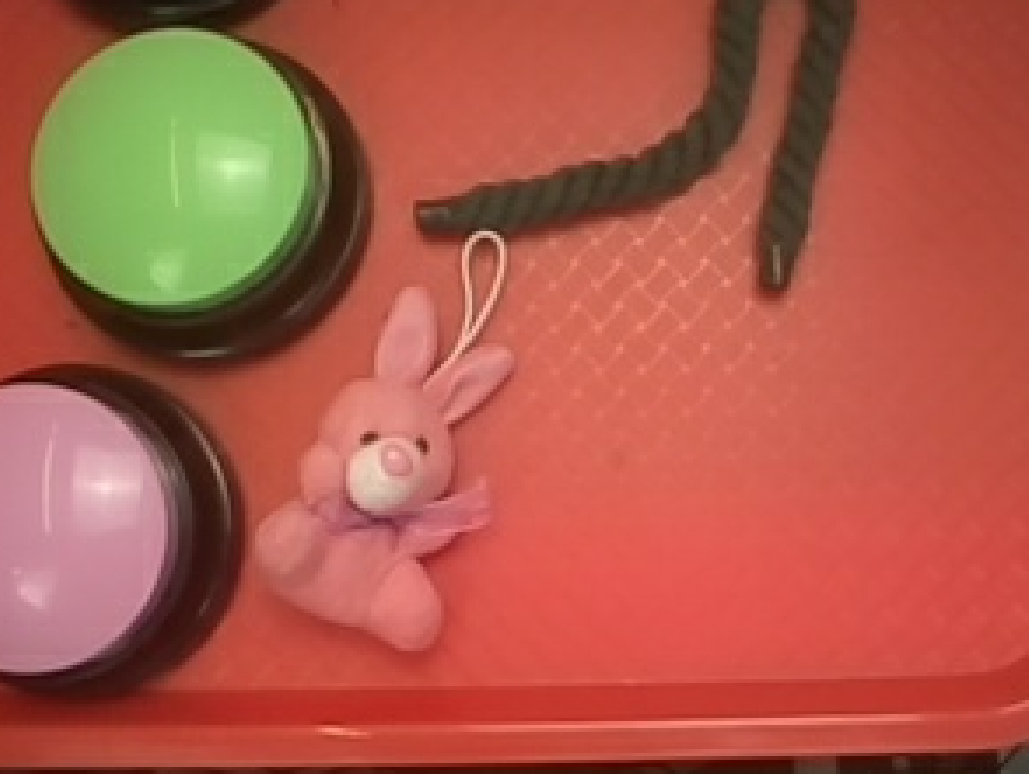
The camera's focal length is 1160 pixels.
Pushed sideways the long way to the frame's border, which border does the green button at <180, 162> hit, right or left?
right
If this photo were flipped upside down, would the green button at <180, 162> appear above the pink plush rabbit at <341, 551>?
no
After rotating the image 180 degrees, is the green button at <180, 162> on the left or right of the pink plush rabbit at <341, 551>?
right
